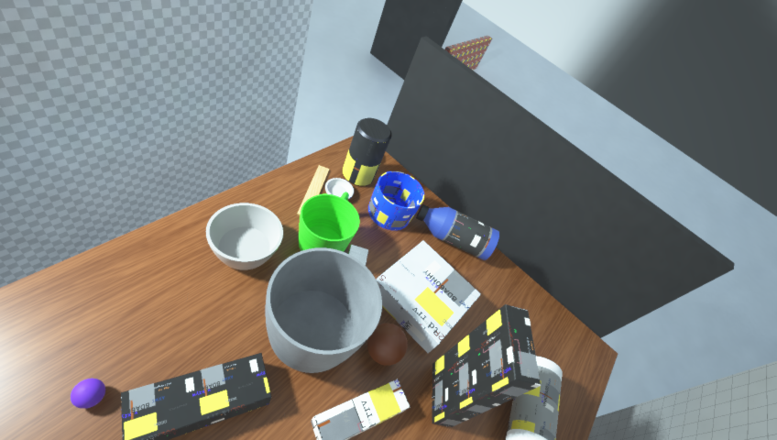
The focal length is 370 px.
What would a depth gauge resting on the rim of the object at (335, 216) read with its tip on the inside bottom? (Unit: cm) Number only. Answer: 7
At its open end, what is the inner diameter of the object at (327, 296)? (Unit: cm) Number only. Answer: 14
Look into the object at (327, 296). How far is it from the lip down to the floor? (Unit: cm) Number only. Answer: 10
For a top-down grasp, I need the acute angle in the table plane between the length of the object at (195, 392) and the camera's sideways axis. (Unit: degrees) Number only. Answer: 24
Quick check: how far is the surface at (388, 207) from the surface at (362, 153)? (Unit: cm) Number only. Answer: 11
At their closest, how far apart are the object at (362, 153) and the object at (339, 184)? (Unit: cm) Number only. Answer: 1
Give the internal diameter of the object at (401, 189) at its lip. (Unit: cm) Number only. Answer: 8
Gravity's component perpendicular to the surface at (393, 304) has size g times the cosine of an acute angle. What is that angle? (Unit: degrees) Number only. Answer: 89
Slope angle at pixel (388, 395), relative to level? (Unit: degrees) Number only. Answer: 0
